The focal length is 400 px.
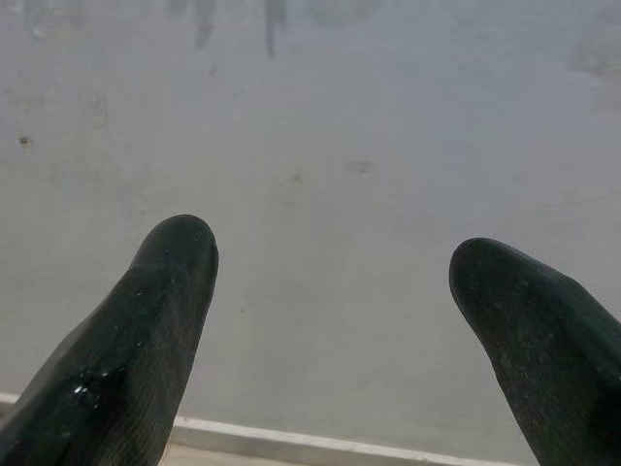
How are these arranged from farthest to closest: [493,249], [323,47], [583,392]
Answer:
[323,47], [493,249], [583,392]

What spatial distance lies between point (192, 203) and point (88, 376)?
0.476 metres

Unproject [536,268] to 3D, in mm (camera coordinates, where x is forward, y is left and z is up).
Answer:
(82, -46, -7)

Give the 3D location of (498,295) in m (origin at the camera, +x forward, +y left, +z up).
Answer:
(0.083, -0.039, -0.013)

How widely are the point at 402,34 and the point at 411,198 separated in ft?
0.617

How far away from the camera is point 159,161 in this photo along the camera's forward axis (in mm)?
481

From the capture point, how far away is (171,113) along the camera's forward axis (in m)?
0.446

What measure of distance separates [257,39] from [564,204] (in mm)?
413

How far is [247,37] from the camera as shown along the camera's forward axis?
0.401m

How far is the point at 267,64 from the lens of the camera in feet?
1.360

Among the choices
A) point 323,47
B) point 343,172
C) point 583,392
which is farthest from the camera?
point 343,172

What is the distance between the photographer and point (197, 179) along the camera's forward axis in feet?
1.611

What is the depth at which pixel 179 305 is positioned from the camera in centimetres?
7.2

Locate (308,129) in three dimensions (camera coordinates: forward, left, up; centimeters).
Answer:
(45.2, 0.7, 11.8)

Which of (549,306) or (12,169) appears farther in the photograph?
(12,169)

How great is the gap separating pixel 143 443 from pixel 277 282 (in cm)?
51.5

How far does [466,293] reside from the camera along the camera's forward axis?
9.5 cm

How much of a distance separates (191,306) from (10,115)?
52.3 cm

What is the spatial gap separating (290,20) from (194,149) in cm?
18.1

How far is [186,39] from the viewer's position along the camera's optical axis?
0.403 metres

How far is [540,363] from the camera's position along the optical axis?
7.0cm

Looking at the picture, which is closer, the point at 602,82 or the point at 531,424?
the point at 531,424
